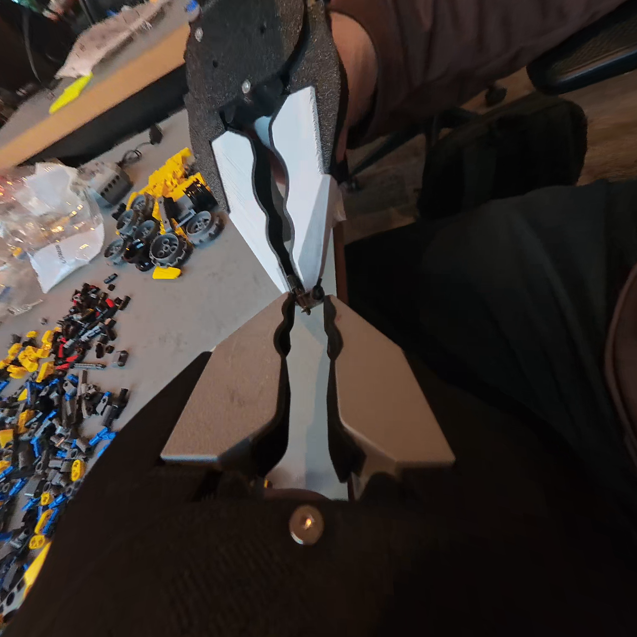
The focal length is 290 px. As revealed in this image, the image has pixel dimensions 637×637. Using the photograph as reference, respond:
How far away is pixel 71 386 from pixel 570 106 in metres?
0.833

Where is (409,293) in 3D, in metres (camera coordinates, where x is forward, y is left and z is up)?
(0.308, -0.096, 0.027)

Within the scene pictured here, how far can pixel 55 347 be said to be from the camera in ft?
0.966

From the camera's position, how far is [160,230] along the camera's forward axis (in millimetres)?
321

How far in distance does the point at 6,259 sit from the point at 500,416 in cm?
63.7

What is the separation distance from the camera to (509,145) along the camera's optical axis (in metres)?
0.548

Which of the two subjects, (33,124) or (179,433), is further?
(33,124)

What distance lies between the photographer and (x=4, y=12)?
2.237ft

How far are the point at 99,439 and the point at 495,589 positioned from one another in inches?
10.62

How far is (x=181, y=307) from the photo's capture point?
0.259 meters

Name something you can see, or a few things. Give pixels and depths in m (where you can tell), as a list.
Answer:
- clear bag (34, 211)
- yellow wheeled model (167, 219): 0.306 m

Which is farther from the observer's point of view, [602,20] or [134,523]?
[602,20]

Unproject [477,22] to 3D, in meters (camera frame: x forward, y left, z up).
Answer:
(0.195, -0.104, 0.193)

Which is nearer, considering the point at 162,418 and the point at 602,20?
the point at 162,418

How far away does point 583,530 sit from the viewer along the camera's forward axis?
0.212 m

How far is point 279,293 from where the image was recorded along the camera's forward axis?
224 mm

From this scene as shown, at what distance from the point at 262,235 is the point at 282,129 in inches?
2.04

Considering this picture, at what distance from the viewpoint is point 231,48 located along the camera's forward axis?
14.6 cm
